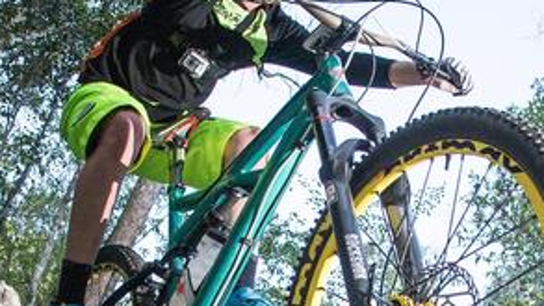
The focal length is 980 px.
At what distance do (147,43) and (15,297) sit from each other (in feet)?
4.61

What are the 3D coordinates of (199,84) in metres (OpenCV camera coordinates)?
(-0.30, -0.28, 4.12)

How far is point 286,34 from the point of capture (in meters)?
4.14

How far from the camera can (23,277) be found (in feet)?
52.0

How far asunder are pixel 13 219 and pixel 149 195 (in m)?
7.34

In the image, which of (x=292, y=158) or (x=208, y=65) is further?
(x=208, y=65)

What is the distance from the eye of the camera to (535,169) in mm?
2455

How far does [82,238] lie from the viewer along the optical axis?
383 centimetres

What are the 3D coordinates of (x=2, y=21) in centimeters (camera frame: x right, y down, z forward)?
(-365, -178, 1370)

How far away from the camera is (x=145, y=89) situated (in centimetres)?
408

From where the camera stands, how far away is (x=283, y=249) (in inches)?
627

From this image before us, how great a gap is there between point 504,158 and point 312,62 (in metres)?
1.56

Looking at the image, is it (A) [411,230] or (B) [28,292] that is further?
(B) [28,292]

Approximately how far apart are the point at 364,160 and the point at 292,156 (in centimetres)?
40

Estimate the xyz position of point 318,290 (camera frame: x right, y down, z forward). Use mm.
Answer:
(143, 423, 3003)

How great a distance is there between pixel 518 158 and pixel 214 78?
184cm

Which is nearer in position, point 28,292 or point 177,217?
point 177,217

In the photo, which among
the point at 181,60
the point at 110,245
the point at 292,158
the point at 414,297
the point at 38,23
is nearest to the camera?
the point at 414,297

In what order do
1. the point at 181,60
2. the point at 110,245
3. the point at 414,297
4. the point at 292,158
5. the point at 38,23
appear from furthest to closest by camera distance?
the point at 38,23 → the point at 110,245 → the point at 181,60 → the point at 292,158 → the point at 414,297

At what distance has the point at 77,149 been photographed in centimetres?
386

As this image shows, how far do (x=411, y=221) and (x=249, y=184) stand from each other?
84cm

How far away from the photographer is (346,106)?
3.19 meters

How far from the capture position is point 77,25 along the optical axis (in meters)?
14.1
